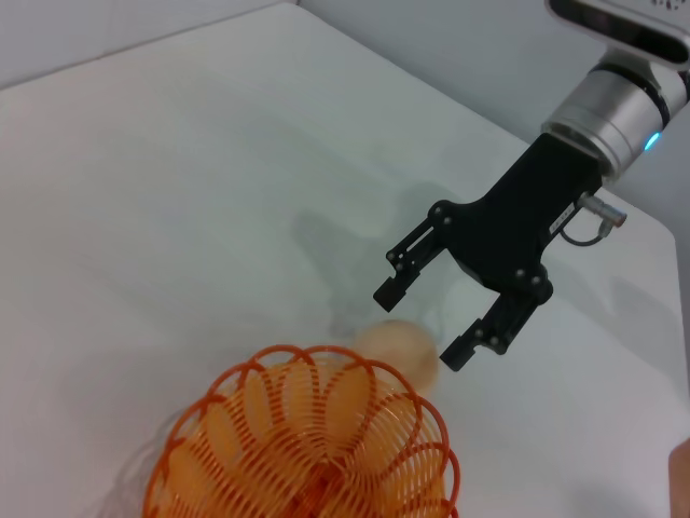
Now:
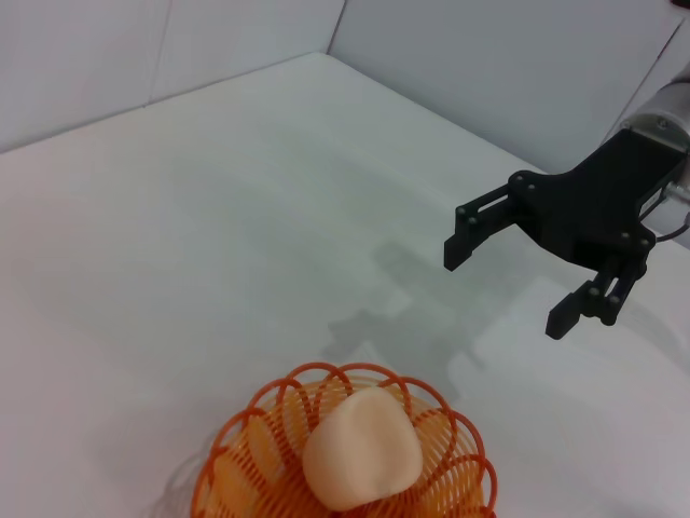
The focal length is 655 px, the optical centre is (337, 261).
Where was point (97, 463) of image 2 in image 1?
[45, 452]
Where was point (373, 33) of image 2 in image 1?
out of view
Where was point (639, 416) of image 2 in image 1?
[601, 394]
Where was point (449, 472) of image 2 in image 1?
[411, 458]
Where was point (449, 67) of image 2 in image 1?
[424, 26]
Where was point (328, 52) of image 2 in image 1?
[298, 3]
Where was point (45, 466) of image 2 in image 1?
out of view
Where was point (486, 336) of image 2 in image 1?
[454, 312]
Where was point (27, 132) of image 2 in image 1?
out of view
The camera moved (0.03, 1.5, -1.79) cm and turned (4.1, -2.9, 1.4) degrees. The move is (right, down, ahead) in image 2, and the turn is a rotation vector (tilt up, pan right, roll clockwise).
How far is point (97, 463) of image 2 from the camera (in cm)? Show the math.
Match in image 1: (45, 452)
Lens distortion: small
Without the rotation = (45, 452) rotated by (-4.1, 2.9, -1.4) degrees = (83, 506)
Shift in y = 506 - 463 = 43 px
Pixels from centre = 506 - 261 = 245 px
Depth = (focal length * move down - pixels from centre * move ahead) / shift = (655 * 1.5 - 245 * (-1.79)) / 43 = (982.5 - (-438.55)) / 43 = 1421.05 / 43 = 33.0 cm
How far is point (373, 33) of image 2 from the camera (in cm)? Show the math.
Match in image 1: out of view, so can't triangulate
Depth by eye ≈ 89.8 cm
